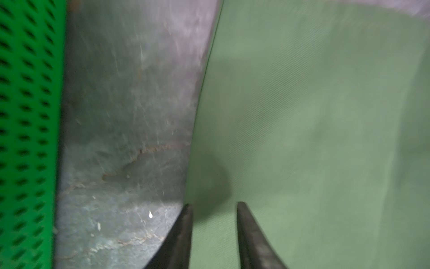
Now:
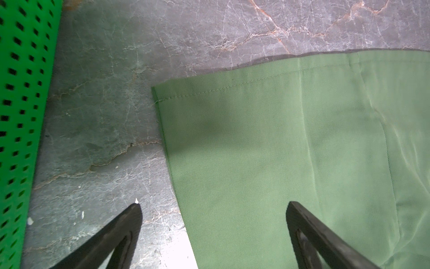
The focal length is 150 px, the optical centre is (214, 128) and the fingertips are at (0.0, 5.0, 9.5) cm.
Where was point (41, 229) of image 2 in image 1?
[64, 238]
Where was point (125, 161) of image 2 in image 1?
[137, 170]
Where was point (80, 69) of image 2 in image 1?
[86, 73]
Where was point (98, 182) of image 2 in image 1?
[111, 192]
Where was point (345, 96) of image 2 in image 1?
out of view
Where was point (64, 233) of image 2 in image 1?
[84, 244]
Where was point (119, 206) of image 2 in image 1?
[133, 219]
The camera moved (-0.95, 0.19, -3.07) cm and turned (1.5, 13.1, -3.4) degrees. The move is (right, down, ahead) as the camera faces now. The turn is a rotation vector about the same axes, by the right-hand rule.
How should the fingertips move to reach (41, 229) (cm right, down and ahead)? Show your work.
Same point in image 1: (64, 238)
Lens distortion: small
Corrected for the turn = (64, 238) rotated by (-1.5, -13.1, 3.4) degrees = (-43, 271)
Parallax in x = -43 - 41 = -84 px
Pixels from centre = -43 - 214 = -257 px
Depth = (focal length * move right - pixels from centre * move ahead) / parallax = (150 * (-0.95) - (-257) * (-3.07)) / (-84) = (-142.5 - 788.99) / (-84) = -931.49 / (-84) = 11.1 cm
Right of the camera ≈ -12.8 cm
Down from the camera ≈ 7.0 cm
Offset = (right, down, depth) - fingertips = (-12.8, 7.0, 11.1) - (0.0, 5.0, 9.5) = (-12.8, 2.0, 1.6) cm
Between the fingers? no
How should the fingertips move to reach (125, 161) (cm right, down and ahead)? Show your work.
Same point in image 1: (137, 170)
Lens distortion: small
Corrected for the turn = (137, 170) rotated by (-1.5, -13.1, 3.4) degrees = (83, 175)
Parallax in x = 83 - 125 = -42 px
Pixels from centre = 83 - 214 = -131 px
Depth = (focal length * move right - pixels from centre * move ahead) / parallax = (150 * (-0.95) - (-131) * (-3.07)) / (-42) = (-142.5 - 402.17) / (-42) = -544.67 / (-42) = 13.0 cm
Right of the camera ≈ -7.7 cm
Down from the camera ≈ 2.7 cm
Offset = (right, down, depth) - fingertips = (-7.7, 2.7, 13.0) - (0.0, 5.0, 9.5) = (-7.7, -2.3, 3.5) cm
Between the fingers? no
